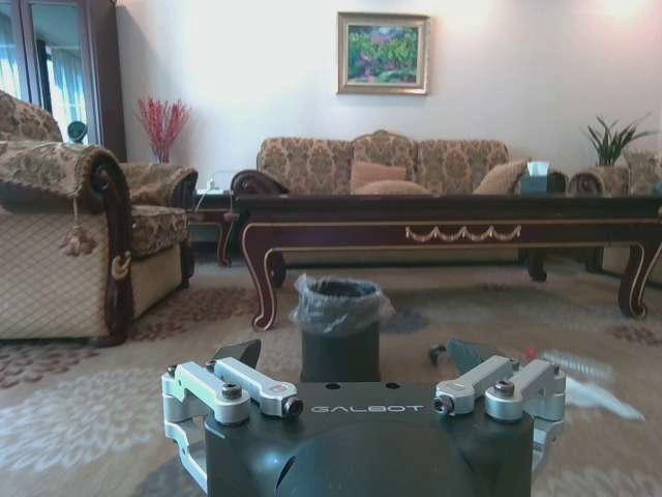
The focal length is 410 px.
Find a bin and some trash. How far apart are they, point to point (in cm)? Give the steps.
Bin: pixel (340, 329), depth: about 101.7 cm
Trash: pixel (595, 388), depth: about 107.3 cm
Difference in the image plane: about 69.8 cm
Depth difference = 107.3 - 101.7 = 5.6 cm
Distance = sqrt(difference in the image plane^2 + depth difference^2) = sqrt(69.8^2 + 5.6^2) = 70.0 cm
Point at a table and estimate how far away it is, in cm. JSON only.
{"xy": [445, 207], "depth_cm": 152.5}
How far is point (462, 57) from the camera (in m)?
3.535
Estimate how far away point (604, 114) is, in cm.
368.2
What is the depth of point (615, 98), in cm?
367.1
